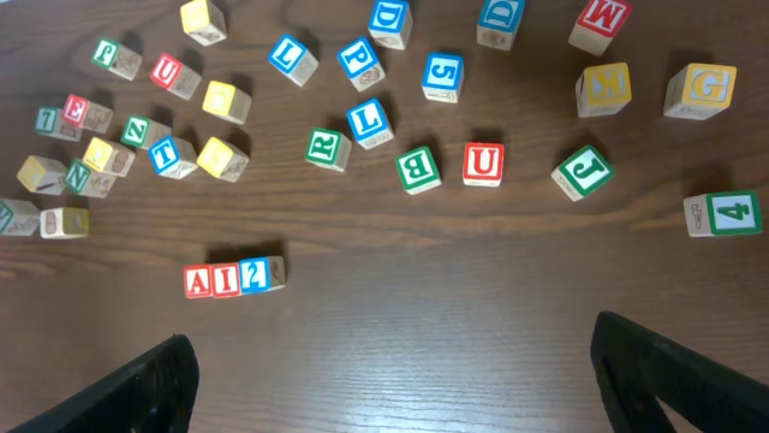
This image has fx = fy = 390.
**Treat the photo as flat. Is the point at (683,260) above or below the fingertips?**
above

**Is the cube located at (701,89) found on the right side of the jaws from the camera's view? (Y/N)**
Y

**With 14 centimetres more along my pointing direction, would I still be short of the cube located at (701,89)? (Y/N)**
Y

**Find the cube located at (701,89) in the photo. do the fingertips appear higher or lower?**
lower

